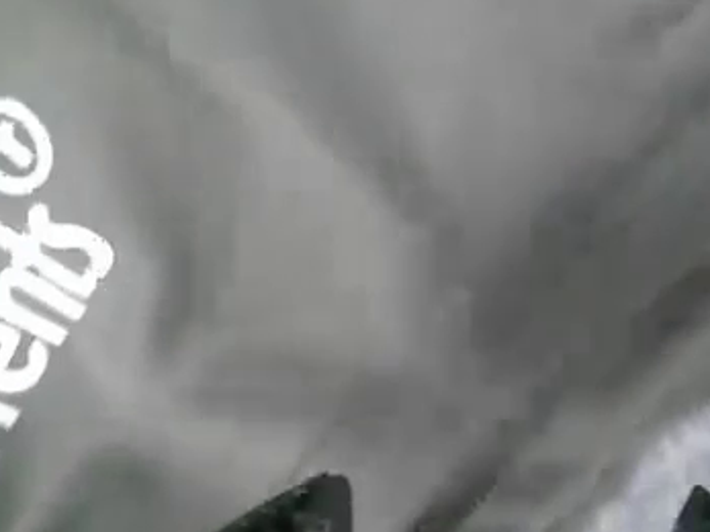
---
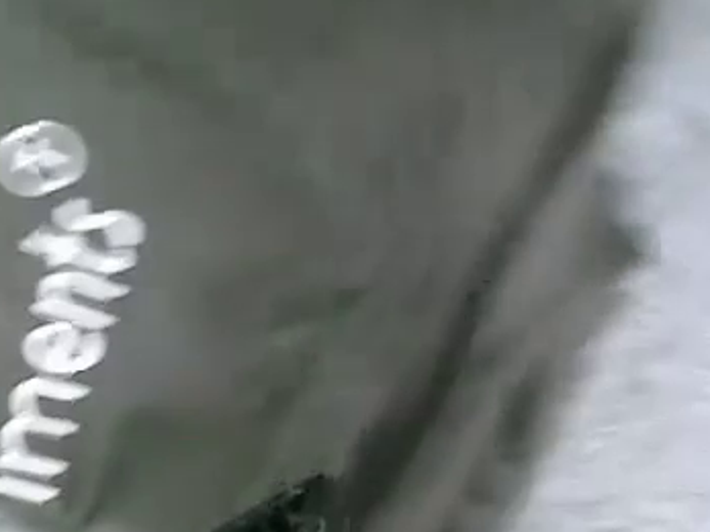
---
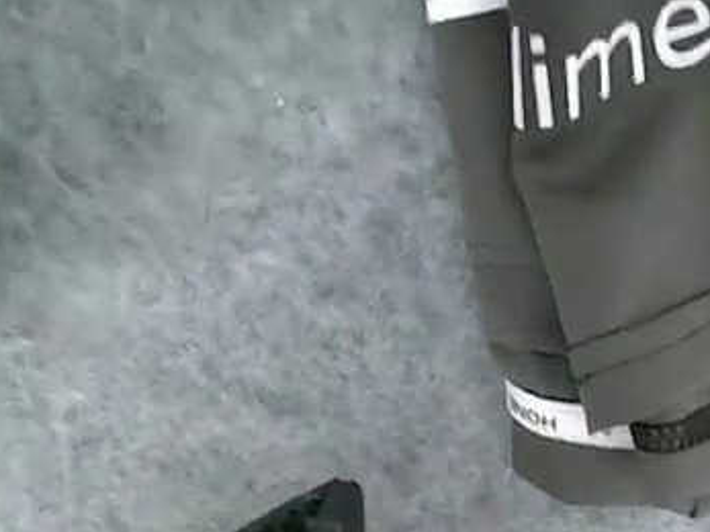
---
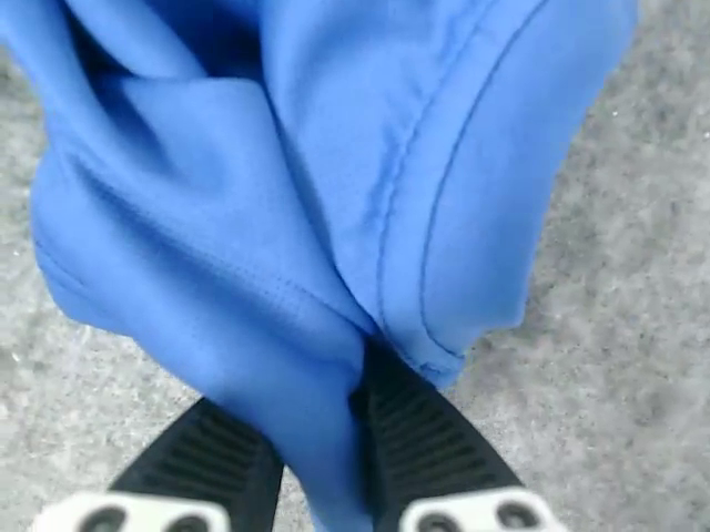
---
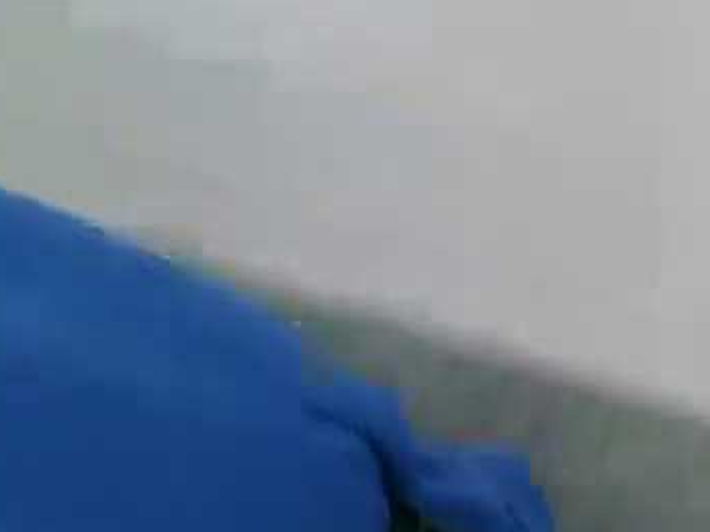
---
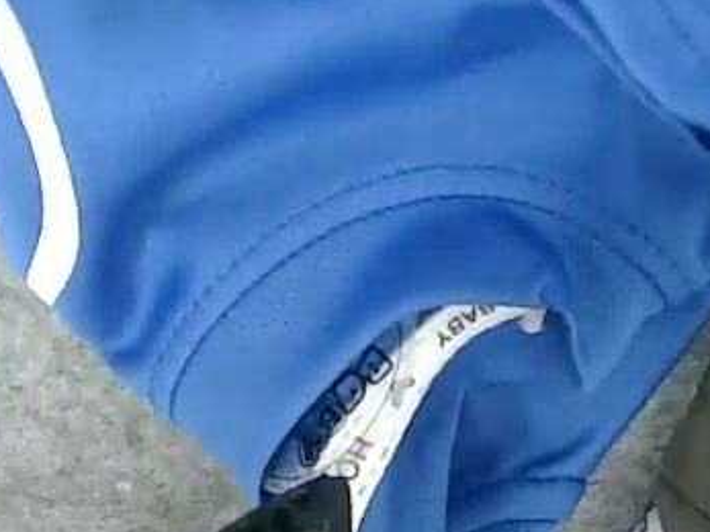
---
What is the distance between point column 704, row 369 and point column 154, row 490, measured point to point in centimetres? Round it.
11 cm

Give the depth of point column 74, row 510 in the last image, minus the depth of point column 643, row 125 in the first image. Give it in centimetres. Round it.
4 cm

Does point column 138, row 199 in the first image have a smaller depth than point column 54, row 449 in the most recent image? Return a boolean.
true

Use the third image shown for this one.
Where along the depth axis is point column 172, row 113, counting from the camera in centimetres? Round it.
20 cm

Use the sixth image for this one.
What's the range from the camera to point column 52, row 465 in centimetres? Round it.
19 cm

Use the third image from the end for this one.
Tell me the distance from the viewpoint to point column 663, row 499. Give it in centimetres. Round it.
16 cm

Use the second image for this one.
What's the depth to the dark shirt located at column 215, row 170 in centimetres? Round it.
19 cm

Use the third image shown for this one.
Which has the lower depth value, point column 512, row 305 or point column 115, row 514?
point column 512, row 305

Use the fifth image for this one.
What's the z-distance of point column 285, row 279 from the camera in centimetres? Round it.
45 cm

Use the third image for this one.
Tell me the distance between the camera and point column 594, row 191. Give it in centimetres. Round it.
18 cm

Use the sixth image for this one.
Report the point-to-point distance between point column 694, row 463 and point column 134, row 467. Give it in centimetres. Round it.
11 cm

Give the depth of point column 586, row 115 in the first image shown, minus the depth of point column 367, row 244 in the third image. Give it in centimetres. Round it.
-6 cm

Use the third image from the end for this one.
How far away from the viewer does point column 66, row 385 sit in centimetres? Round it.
14 cm

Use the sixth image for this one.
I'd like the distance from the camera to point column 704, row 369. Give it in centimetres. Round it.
17 cm

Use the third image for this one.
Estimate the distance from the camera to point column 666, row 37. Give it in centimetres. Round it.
18 cm

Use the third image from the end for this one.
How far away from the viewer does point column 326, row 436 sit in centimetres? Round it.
10 cm

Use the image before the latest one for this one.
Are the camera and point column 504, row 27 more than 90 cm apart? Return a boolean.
false

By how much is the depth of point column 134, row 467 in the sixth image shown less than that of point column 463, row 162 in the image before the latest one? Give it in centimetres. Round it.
23 cm

